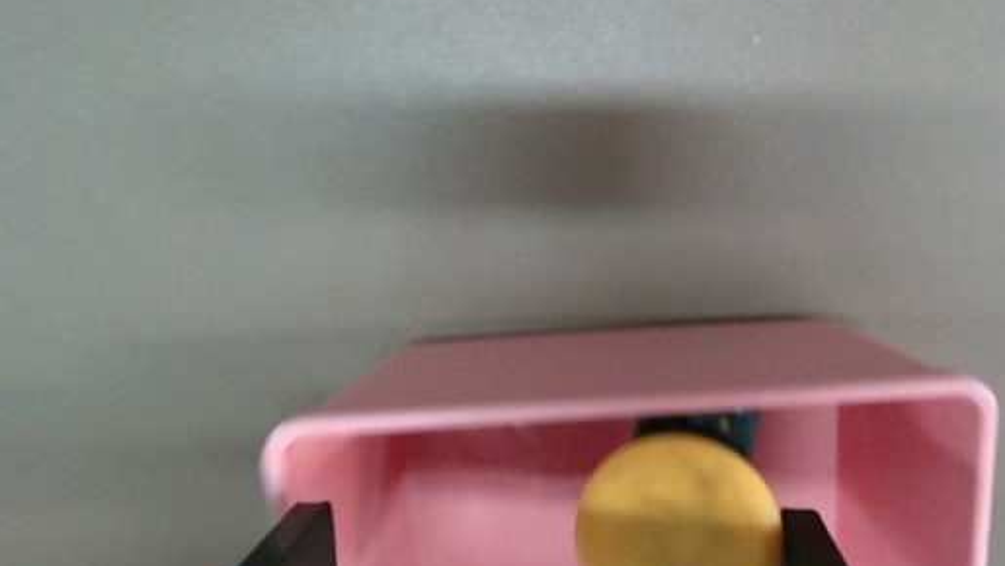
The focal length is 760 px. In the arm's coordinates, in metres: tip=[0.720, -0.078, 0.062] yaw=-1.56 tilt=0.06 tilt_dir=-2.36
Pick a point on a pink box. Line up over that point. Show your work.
Pink box: pixel (629, 360)
Where the gripper would land: (566, 427)
Offset right in the picture ≈ 0.016 m
Offset up in the picture ≈ 0.029 m
Picture right, in the arm's axes = (cos(yaw), sin(yaw)) = (cos(-1.56), sin(-1.56)) = (0.011, -1.000)
Picture up, in the arm's axes = (-sin(yaw), cos(yaw)) = (1.000, 0.011)
Move = offset right * picture right + offset up * picture up = 0.016 * (0.011, -1.000) + 0.029 * (1.000, 0.011) = (0.029, -0.016) m
Goal = tip + move = (0.720, -0.078) + (0.029, -0.016) = (0.749, -0.094) m
Distance to move = sqrt(0.029^2 + (-0.016)^2) = 0.033 m
Lined up to begin with (within 0.02 m)? 0.033 >= 0.02, so no
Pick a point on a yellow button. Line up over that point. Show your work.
Yellow button: pixel (678, 541)
Where the gripper would land: (566, 427)
Offset right in the picture ≈ 0.021 m
Offset up in the picture ≈ 0.010 m (measured parallel to the ground, though from here the point appears below the landing spot)
Picture right, in the arm's axes = (cos(yaw), sin(yaw)) = (cos(-1.56), sin(-1.56)) = (0.011, -1.000)
Picture up, in the arm's axes = (-sin(yaw), cos(yaw)) = (1.000, 0.011)
Move = offset right * picture right + offset up * picture up = 0.021 * (0.011, -1.000) + 0.010 * (1.000, 0.011) = (0.010, -0.021) m
Goal = tip + move = (0.720, -0.078) + (0.010, -0.021) = (0.730, -0.099) m
Distance to move = sqrt(0.010^2 + (-0.021)^2) = 0.023 m
Lined up to begin with (within 0.02 m)? 0.023 >= 0.02, so no
